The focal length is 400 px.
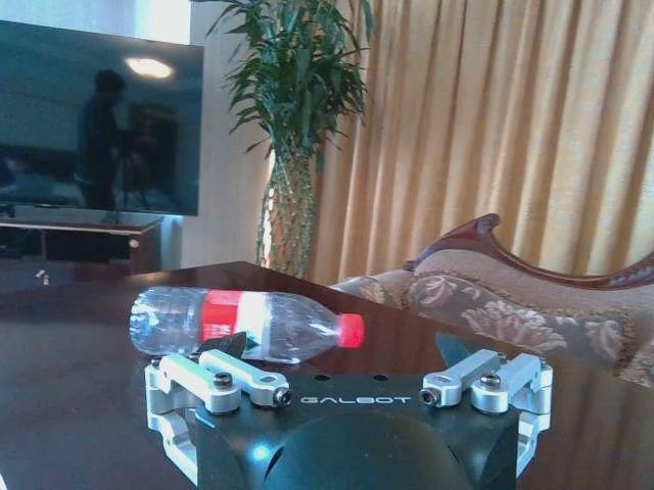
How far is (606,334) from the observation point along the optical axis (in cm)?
119.0

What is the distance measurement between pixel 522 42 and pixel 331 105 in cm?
97.0

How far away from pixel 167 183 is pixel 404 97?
1459mm

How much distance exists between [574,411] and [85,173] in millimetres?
2443

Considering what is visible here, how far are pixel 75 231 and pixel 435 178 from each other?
6.571ft

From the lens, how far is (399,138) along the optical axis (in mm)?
2395

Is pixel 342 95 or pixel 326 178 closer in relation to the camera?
pixel 342 95

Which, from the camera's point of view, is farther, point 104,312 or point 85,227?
point 85,227

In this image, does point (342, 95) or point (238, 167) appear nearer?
point (342, 95)

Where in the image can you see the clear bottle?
(242, 323)

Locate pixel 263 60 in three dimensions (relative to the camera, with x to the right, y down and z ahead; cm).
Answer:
(-29.1, -90.6, 193.8)

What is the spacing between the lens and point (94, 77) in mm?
2089

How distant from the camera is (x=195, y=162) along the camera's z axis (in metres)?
2.269

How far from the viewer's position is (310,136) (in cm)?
196.4

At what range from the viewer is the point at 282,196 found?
208.3cm

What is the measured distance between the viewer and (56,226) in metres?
2.140

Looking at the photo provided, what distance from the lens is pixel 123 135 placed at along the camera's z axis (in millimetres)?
2167

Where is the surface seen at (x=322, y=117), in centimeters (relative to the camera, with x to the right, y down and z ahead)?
(-0.3, -63.4, 196.5)
